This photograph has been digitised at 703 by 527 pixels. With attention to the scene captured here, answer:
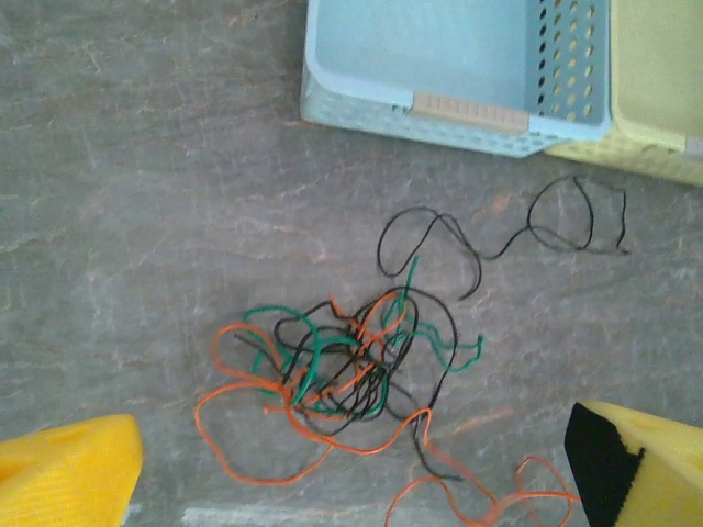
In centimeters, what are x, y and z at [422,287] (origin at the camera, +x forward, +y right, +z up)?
(33.6, 5.9, -1.8)

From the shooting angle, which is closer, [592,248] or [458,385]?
[458,385]

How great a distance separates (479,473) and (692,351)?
24.2 cm

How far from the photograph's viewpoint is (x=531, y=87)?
36.1cm

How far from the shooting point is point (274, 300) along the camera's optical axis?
0.31 meters

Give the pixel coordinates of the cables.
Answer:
(341,373)

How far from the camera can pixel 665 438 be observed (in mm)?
72

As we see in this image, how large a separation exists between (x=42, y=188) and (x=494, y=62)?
35.5 cm

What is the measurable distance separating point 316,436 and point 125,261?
6.99 inches

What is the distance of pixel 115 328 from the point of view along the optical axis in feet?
0.92

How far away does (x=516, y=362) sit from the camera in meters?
0.35

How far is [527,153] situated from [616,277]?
0.470 feet

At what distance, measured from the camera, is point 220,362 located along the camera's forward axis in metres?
0.29

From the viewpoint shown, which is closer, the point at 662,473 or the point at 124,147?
the point at 662,473

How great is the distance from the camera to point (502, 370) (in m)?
0.35

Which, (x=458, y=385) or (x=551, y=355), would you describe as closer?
(x=458, y=385)

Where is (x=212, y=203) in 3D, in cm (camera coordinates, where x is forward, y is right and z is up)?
(30.1, -9.3, 4.2)

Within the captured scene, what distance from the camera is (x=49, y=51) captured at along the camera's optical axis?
0.927 ft
